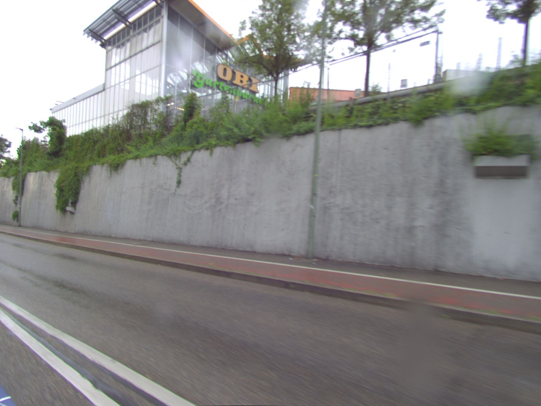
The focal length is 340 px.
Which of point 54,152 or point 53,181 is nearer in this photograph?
point 53,181

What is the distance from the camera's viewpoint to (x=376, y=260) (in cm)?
806

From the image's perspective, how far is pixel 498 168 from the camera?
6.78 meters

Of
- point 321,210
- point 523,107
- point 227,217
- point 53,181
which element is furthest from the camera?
point 53,181

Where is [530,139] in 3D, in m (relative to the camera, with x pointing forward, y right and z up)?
(6.66, 4.79, 1.15)

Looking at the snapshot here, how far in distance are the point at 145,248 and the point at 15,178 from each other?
26.8 meters

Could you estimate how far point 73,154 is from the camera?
22772 millimetres

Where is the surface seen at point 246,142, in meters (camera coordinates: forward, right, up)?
(11.24, -0.81, 1.97)

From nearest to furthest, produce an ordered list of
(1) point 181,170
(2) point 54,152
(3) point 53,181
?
(1) point 181,170
(3) point 53,181
(2) point 54,152

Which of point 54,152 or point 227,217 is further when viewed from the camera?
point 54,152

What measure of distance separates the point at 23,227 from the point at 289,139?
2759 centimetres

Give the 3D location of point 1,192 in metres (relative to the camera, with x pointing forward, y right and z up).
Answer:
(36.55, -31.02, 1.24)

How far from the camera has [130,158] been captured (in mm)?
16409

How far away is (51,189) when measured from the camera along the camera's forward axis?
2313 centimetres

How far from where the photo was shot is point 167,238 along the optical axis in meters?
13.3

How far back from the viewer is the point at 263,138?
10.7 m

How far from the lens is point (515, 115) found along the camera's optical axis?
687 cm

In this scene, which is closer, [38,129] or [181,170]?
[181,170]

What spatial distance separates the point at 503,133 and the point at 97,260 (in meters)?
10.8

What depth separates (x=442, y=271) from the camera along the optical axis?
7288 mm

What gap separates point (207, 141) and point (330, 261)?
7499 millimetres

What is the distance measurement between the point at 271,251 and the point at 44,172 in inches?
934

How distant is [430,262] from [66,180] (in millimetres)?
21115
